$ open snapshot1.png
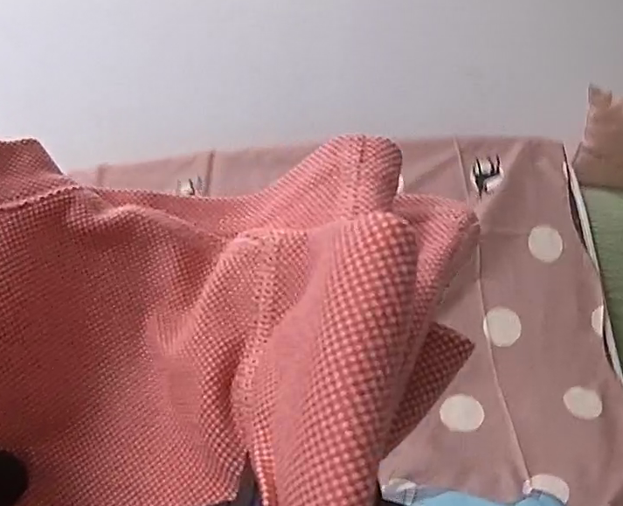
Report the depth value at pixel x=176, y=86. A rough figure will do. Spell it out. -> one thousand one hundred thirty millimetres
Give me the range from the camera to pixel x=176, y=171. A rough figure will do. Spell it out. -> one thousand ninety-two millimetres
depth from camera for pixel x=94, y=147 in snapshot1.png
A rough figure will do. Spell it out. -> one thousand one hundred fifty-two millimetres
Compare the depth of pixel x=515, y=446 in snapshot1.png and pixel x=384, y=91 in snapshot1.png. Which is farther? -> pixel x=384, y=91 in snapshot1.png
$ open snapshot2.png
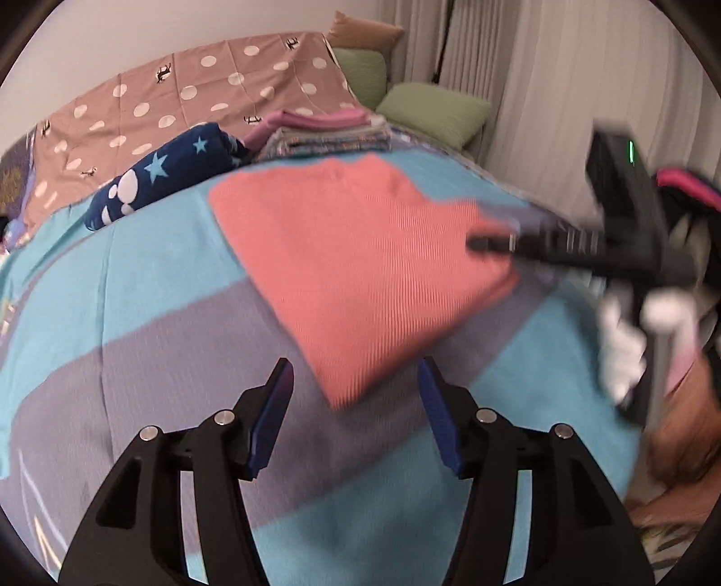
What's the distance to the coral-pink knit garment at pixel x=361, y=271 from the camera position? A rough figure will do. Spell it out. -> one hundred eighty-seven millimetres
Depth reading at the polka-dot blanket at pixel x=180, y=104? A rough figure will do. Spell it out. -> seven hundred millimetres
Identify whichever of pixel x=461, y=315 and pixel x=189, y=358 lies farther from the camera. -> pixel x=461, y=315
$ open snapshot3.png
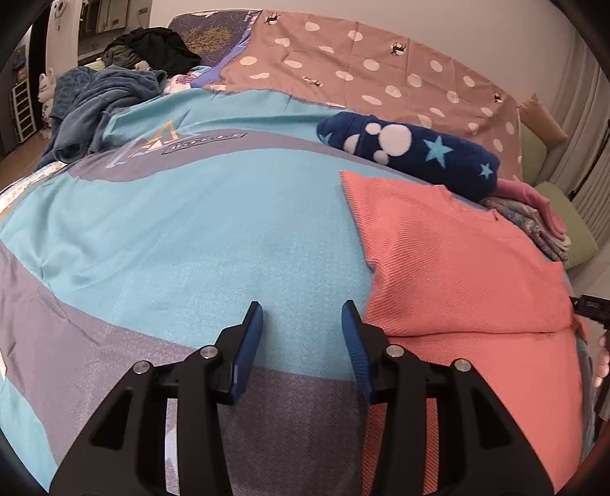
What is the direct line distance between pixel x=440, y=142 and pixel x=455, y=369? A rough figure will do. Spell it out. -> three hundred ninety-six millimetres
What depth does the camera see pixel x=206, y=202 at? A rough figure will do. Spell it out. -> two hundred seven millimetres
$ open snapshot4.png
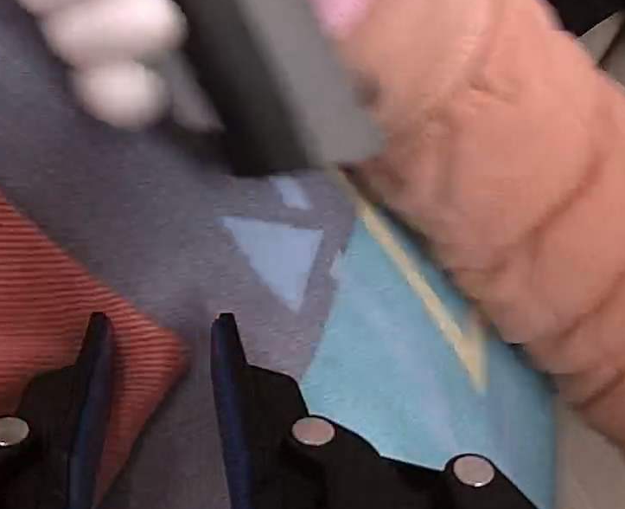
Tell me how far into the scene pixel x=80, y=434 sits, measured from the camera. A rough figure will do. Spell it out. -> eighty-one millimetres
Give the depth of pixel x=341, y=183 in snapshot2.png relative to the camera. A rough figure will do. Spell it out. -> two hundred eighty-nine millimetres
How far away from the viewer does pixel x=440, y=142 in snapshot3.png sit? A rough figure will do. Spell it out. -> three hundred twenty-eight millimetres
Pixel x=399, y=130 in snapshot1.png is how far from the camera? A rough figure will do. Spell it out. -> one thousand one hundred nine millimetres
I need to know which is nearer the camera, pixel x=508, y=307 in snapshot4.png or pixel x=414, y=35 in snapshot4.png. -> pixel x=414, y=35 in snapshot4.png
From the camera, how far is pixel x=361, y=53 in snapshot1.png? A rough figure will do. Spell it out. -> one thousand one hundred millimetres
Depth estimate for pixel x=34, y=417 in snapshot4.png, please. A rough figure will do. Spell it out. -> eighty-one millimetres
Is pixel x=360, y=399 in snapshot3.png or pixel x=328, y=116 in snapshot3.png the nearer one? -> pixel x=360, y=399 in snapshot3.png
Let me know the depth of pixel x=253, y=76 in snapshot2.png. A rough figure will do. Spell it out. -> eight hundred eighteen millimetres
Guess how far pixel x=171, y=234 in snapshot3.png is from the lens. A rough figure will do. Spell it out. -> one hundred seventy-nine millimetres
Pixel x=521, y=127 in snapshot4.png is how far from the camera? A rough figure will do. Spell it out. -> one hundred sixty-two millimetres
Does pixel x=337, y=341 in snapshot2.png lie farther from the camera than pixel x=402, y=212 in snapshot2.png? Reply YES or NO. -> NO
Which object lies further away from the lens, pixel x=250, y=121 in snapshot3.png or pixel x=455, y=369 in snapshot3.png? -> pixel x=250, y=121 in snapshot3.png
